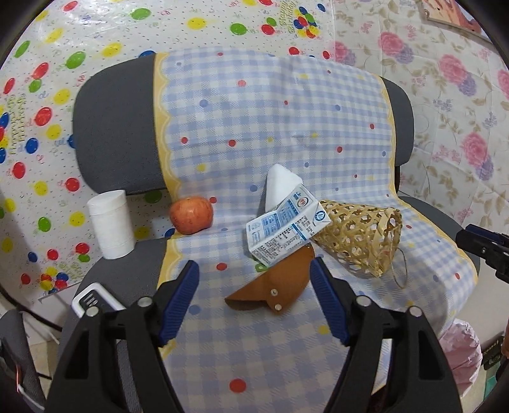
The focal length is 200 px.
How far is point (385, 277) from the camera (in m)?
0.216
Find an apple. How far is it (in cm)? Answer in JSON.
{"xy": [191, 214], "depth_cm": 32.7}
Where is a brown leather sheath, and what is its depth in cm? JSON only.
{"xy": [270, 289], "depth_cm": 21.2}
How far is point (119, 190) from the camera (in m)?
0.289
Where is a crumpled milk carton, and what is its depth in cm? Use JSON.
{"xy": [283, 226], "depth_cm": 24.0}
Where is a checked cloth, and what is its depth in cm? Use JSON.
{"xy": [254, 127], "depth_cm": 32.7}
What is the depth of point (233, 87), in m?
0.295
